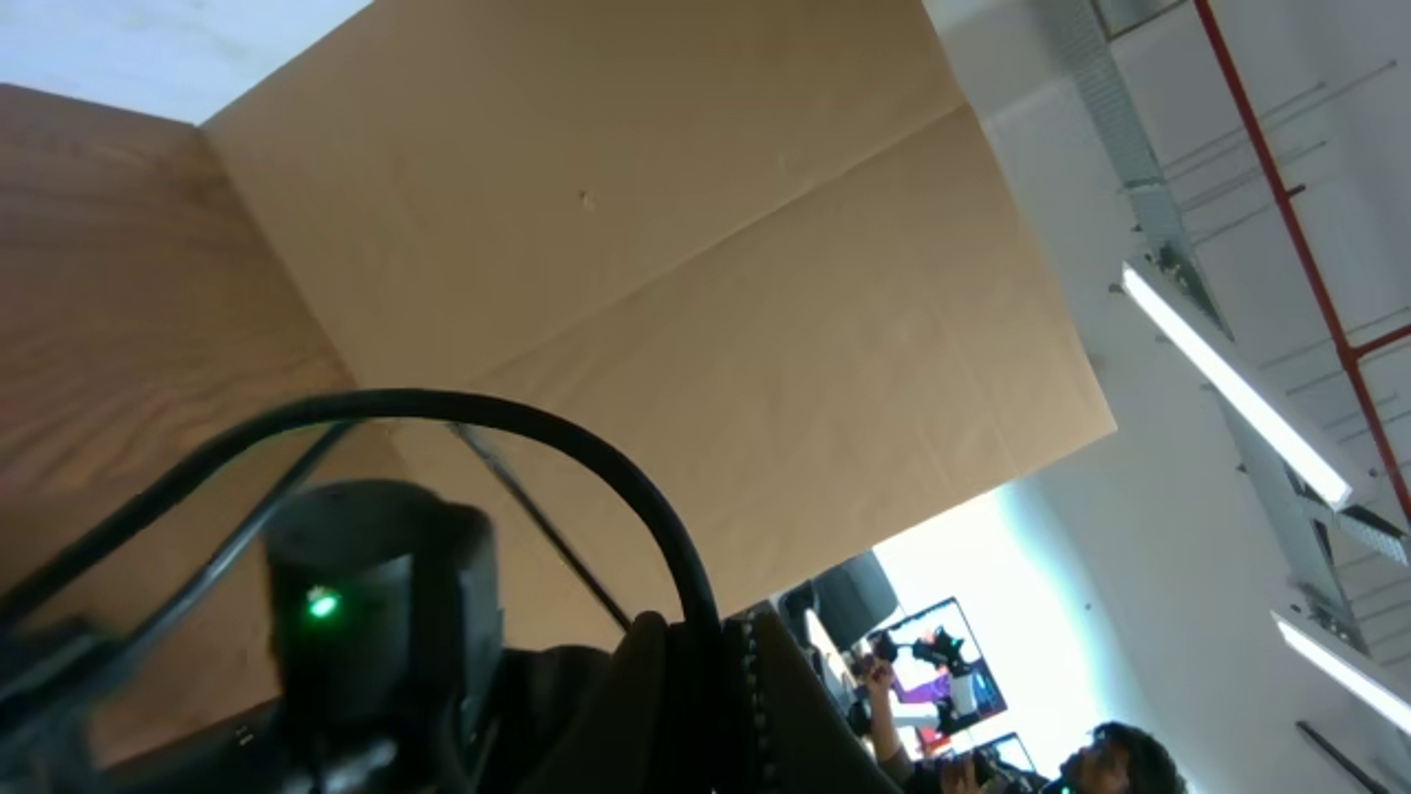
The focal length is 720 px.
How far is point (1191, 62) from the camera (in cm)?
271.7
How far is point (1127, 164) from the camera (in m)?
3.017
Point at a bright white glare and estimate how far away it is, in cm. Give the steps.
Location: (1286, 440)
Edge pixels: (1123, 272), (1345, 501)
Span in the image = √((1345 - 1123)² + (501 - 272)²) = 319 px
Actual span ≈ 117.9 cm
Depth = focal length × actual span / span in the image = 720 × 117.9 / 319 = 266.1 cm
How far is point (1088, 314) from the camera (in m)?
3.296
